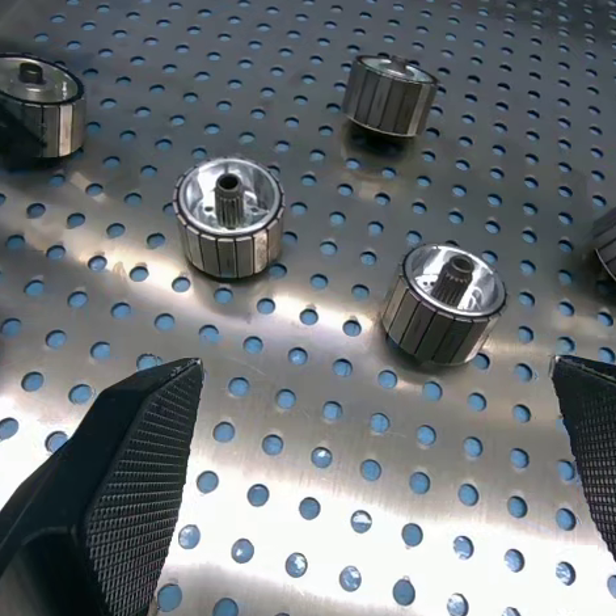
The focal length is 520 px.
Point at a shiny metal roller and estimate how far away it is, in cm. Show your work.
Location: (446, 302)
Endpoints: (415, 358), (468, 253)
Size in the image = √((468 − 415)² + (358 − 253)²) = 118 px
Real size ≈ 3.8 cm
Distance = focal length × real size ÷ size in the image = 520 × 3.8 ÷ 118 = 16.7 cm
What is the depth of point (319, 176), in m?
0.221
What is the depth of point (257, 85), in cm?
24.7
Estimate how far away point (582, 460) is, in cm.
9.1
